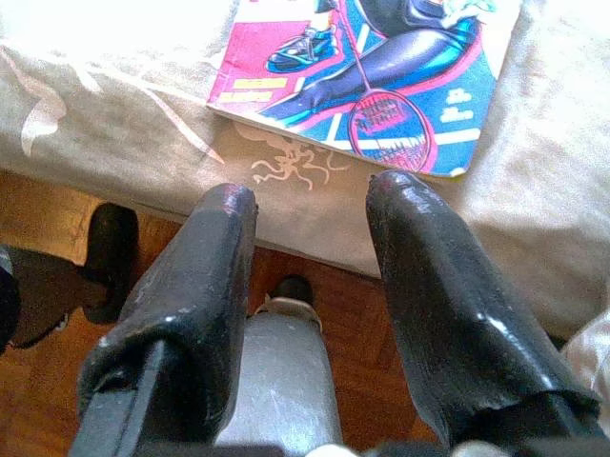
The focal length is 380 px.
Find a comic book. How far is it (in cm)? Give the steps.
Pixel: (382, 81)
Edges: (236, 17), (491, 95)
Size in the image = sqrt((491 - 236)^2 + (95 - 17)^2) = 267 px
Physical size ≈ 14.7 cm
Distance from the camera = focal length * physical size / size in the image = 380 * 14.7 / 267 = 20.9 cm
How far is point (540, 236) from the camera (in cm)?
22.2
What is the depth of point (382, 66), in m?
0.207
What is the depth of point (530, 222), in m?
0.221
